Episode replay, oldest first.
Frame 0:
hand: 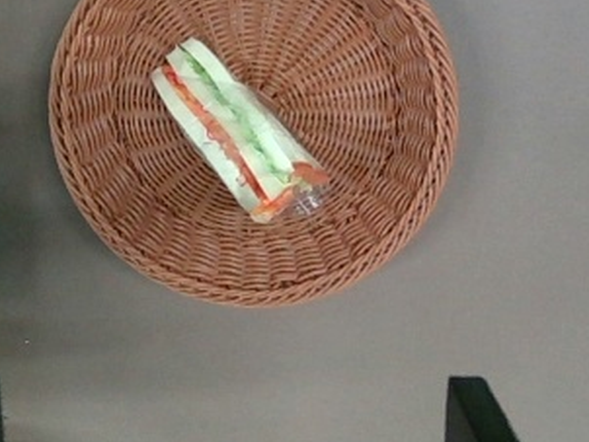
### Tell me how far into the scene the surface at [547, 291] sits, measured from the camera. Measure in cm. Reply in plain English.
64.6 cm from the camera.

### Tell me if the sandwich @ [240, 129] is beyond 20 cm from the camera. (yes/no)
yes

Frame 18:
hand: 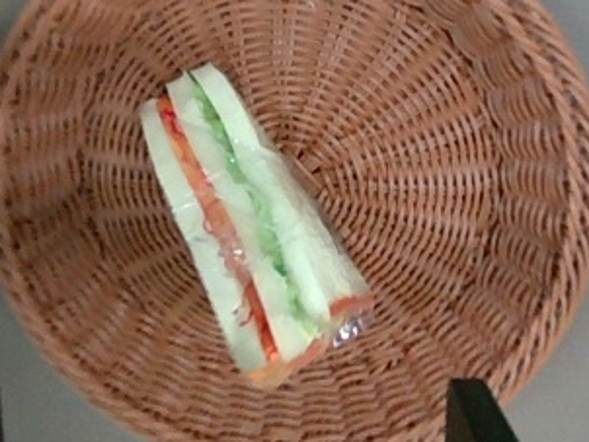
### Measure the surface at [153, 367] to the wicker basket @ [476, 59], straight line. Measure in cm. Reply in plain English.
23.2 cm

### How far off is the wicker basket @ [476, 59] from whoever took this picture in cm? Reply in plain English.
The wicker basket @ [476, 59] sits about 35.6 cm away.

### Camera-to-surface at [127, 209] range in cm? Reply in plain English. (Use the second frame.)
Somewhere near 40.4 cm.

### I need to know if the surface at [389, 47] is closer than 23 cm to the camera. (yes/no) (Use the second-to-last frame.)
no

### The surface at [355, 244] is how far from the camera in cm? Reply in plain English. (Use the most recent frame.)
About 39.7 cm.

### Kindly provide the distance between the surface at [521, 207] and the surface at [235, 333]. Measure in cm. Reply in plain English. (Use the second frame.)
Roughly 16.0 cm in a straight line.

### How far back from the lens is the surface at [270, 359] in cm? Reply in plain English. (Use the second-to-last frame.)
67.3 cm or so.

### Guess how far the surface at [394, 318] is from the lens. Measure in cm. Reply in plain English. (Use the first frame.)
That's 65.7 cm.

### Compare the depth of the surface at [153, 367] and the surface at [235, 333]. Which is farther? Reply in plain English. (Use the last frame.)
Farther: the surface at [153, 367]

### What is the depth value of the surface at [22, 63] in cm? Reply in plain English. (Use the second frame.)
Around 33.7 cm.

